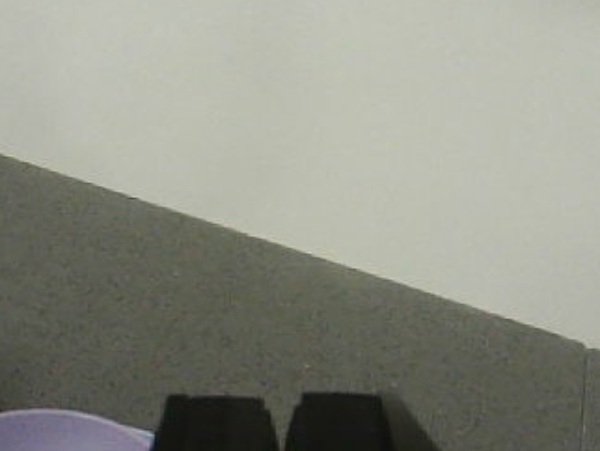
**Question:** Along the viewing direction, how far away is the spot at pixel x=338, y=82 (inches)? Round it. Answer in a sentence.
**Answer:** Looking through the camera, the spot at pixel x=338, y=82 is about 27 in away.

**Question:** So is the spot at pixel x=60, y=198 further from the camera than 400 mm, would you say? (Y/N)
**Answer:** Y

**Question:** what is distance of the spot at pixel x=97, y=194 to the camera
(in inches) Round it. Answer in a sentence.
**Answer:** Seen from the camera, the spot at pixel x=97, y=194 lies at a depth of 30 in.

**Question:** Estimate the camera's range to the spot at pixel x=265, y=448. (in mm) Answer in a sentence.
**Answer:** Along the camera's viewing axis, the spot at pixel x=265, y=448 is 104 mm out.

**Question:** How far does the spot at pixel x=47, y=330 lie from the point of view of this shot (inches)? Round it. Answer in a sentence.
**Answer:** Relative to the camera, the spot at pixel x=47, y=330 sits at a depth of 24 in.

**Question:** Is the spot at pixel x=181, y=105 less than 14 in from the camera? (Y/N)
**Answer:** N

